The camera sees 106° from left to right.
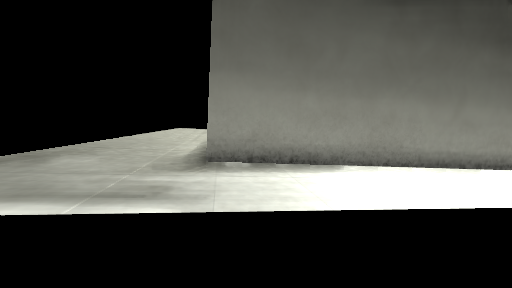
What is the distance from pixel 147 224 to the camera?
0.711m

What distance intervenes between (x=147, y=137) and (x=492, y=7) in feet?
14.859

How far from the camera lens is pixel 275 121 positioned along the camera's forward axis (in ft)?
5.656

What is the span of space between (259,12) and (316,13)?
49.5 cm

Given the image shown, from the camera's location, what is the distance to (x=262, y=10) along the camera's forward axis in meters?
1.602

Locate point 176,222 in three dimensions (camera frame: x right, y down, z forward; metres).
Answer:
(-0.293, 0.290, 0.728)

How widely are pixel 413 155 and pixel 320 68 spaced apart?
1.328m

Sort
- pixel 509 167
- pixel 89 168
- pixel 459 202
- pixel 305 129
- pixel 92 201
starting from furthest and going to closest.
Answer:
pixel 509 167
pixel 305 129
pixel 89 168
pixel 459 202
pixel 92 201

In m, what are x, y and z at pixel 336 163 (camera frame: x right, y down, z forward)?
(0.764, 0.185, 1.871)

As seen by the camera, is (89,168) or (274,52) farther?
(274,52)

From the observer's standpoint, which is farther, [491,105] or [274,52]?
[491,105]

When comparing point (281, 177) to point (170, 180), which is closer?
point (170, 180)

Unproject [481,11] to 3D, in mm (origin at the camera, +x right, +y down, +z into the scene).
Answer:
(2238, -1315, 1957)

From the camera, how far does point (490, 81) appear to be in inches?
81.58

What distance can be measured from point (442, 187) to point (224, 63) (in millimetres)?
1795

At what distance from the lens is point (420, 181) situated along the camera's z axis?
144.6 cm

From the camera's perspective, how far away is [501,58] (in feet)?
6.769

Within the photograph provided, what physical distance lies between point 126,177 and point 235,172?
63.5 cm

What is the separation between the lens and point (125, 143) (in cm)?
240.1

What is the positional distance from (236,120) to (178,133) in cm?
333.1

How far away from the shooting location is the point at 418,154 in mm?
2020

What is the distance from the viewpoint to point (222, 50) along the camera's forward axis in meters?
1.584

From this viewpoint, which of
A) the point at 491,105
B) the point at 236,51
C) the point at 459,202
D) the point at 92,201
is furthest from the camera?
the point at 491,105
